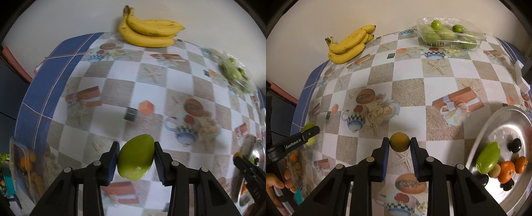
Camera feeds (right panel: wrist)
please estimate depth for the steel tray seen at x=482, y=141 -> 11.6 cm
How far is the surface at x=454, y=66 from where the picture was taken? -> 18.5 cm
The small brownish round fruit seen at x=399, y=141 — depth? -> 11.5 cm
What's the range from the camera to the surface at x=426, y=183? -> 13.4 cm
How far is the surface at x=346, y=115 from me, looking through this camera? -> 22.2 cm
